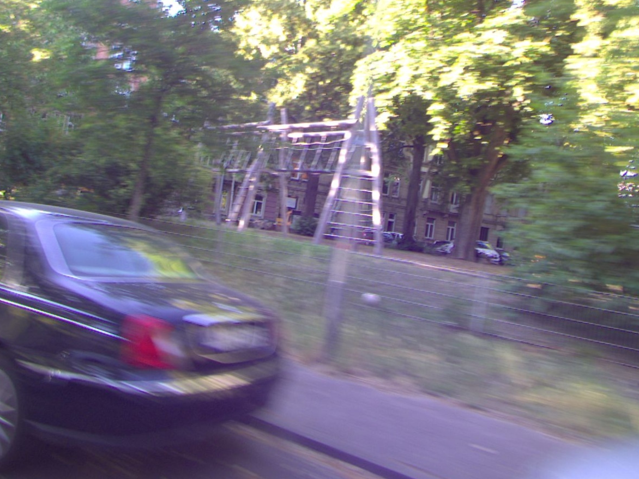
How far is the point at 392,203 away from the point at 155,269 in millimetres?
53765

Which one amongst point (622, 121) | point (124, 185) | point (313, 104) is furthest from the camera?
point (313, 104)

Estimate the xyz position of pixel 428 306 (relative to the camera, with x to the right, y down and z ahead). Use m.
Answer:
(1.78, 1.05, 8.83)

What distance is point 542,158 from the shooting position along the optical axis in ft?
27.1

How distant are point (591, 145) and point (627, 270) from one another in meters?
2.01

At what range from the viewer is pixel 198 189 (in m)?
13.2

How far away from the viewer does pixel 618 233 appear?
860 cm

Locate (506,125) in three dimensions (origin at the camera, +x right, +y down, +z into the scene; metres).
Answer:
(7.48, -4.41, 21.38)

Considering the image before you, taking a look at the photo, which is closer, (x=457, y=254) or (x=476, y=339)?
(x=476, y=339)

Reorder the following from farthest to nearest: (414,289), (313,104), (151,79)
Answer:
1. (313,104)
2. (414,289)
3. (151,79)

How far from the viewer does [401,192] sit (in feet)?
186

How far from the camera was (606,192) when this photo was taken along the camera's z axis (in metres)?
7.72

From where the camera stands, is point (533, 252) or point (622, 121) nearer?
point (622, 121)

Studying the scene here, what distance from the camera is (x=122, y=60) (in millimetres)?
8385

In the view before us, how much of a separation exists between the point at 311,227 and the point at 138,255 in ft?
75.7

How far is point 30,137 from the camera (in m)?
14.3

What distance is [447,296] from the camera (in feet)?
30.9

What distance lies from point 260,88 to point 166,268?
6565 millimetres

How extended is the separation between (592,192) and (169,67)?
6429 millimetres

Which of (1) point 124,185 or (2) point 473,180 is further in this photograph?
(2) point 473,180

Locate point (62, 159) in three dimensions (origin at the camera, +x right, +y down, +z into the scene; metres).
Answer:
(-6.54, -1.96, 13.68)

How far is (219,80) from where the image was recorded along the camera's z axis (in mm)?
9079

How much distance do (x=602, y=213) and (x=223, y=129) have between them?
5.62m
